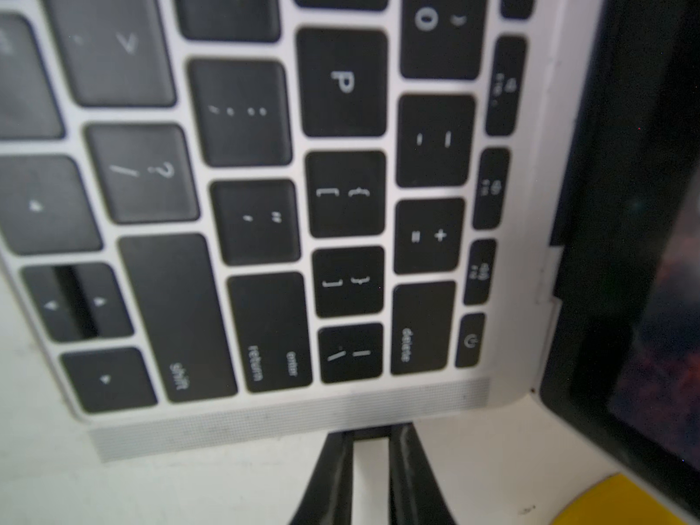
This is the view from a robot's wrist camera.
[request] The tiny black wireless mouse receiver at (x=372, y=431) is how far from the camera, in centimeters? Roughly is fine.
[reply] The depth is 8 cm.
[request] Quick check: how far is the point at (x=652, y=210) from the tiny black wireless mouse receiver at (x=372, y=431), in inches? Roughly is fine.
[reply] The distance is about 3 in.
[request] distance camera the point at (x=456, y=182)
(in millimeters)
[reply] 58 mm from the camera.
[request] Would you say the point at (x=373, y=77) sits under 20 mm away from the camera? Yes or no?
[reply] No
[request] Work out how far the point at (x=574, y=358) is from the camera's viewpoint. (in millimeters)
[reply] Around 69 mm.
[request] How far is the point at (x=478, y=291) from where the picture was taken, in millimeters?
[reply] Approximately 65 mm.
